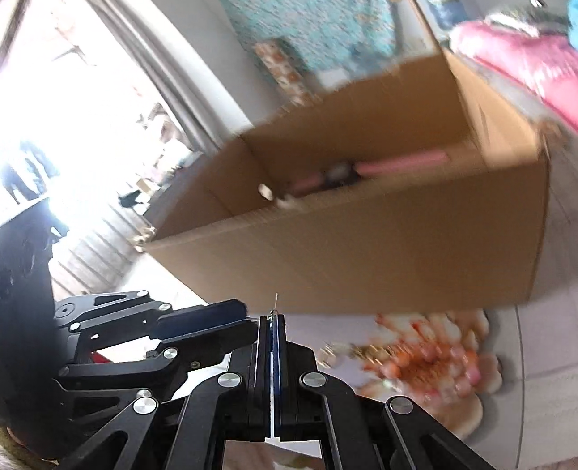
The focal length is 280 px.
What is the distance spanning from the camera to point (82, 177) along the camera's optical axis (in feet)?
6.28

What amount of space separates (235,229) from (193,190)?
0.18 m

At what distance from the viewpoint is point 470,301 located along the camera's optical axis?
5.61 inches

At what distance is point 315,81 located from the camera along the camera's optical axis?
1.91 m

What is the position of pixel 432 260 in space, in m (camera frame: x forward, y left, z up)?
(0.130, -0.075, -0.012)

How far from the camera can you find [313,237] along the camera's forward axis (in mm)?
147

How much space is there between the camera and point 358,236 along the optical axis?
0.14 metres

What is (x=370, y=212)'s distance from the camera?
0.12 m

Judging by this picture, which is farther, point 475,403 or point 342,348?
point 342,348

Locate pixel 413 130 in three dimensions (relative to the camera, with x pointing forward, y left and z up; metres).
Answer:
(0.264, -0.136, 0.116)

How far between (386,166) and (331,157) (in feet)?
0.23

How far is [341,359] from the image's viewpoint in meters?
0.18

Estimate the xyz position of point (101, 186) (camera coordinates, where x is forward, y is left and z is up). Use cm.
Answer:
(204.8, 168.1, 48.0)

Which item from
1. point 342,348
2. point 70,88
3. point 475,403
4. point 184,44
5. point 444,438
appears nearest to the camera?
point 444,438

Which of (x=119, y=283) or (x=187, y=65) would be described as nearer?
(x=187, y=65)

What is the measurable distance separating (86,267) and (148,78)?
1662 mm

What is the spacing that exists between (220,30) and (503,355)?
232.6cm

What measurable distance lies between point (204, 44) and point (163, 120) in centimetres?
65.3

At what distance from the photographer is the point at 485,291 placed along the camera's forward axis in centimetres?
13.1

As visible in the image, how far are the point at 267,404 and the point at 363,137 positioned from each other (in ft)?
0.96

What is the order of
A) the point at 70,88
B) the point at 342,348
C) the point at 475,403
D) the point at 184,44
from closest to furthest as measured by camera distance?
1. the point at 475,403
2. the point at 342,348
3. the point at 184,44
4. the point at 70,88

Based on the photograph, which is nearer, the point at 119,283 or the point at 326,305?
the point at 326,305

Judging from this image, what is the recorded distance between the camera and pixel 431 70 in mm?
211
